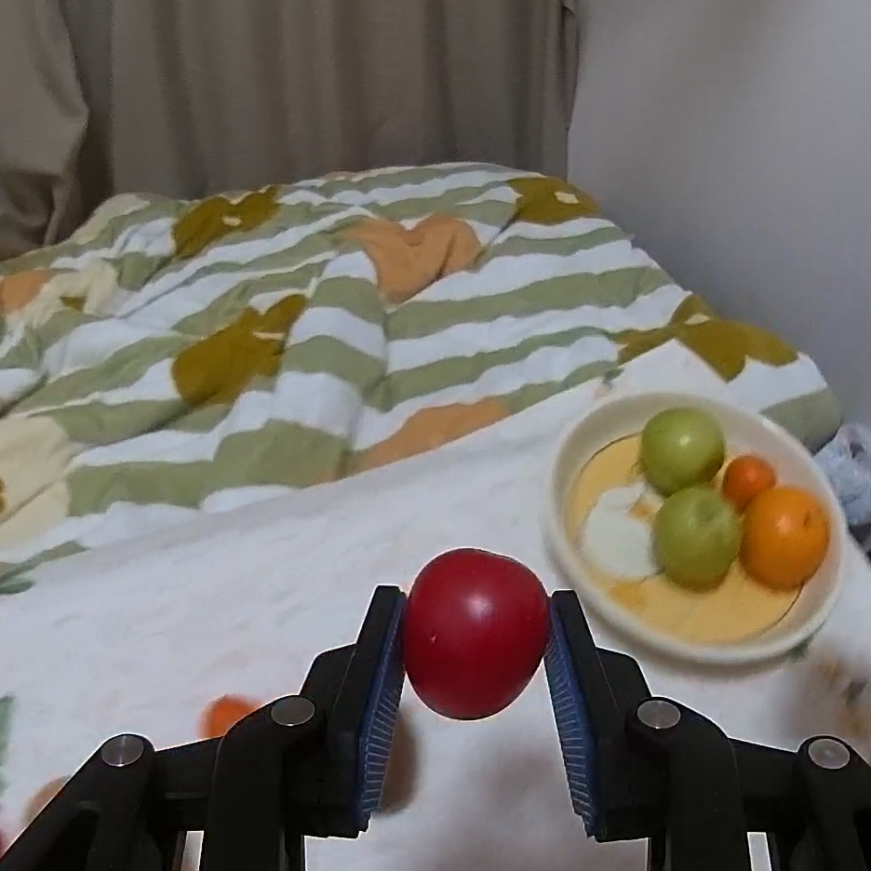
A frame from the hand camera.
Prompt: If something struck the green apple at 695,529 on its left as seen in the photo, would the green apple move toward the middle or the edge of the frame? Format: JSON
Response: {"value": "the edge"}

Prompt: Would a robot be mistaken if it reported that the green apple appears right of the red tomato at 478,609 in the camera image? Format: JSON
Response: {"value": "no"}

